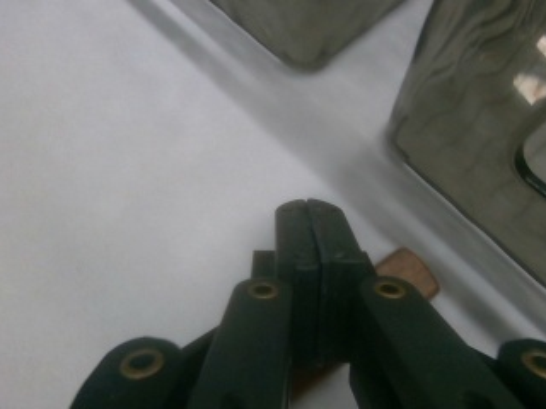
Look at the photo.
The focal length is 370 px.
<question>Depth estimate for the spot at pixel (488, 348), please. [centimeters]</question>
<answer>10.2 centimeters, roughly.</answer>
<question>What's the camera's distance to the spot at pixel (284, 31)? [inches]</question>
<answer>Somewhere near 4.9 inches.</answer>
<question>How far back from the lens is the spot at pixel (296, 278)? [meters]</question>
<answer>Close to 0.073 meters.</answer>
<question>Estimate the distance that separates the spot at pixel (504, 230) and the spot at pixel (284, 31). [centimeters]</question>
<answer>That's roughly 9.2 centimeters.</answer>
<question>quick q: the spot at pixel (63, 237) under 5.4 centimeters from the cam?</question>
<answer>no</answer>
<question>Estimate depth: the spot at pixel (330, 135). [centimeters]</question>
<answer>Estimated at 12.9 centimeters.</answer>
